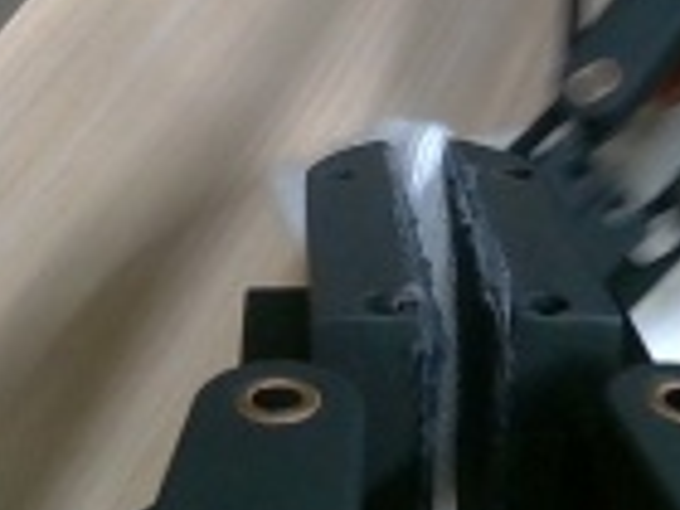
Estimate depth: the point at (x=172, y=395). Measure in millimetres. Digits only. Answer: 150
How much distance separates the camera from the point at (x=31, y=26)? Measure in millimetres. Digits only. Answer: 167
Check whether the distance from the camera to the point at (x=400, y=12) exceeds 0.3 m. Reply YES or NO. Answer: NO
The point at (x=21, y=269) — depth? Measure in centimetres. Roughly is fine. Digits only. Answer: 15
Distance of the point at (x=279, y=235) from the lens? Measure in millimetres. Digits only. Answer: 166
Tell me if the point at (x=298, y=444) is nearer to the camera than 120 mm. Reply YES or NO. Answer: YES
